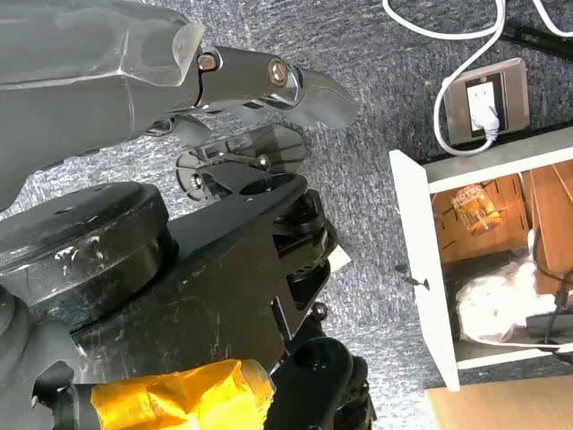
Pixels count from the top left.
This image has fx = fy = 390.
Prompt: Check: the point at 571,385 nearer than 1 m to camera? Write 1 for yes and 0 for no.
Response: 1

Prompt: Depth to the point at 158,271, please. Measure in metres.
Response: 0.19 m

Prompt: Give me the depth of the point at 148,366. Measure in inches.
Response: 7 in

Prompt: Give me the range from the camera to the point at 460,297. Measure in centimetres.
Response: 65 cm

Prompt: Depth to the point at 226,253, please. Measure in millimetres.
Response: 213 mm

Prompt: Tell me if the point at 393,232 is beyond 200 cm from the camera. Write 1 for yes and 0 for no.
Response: 0

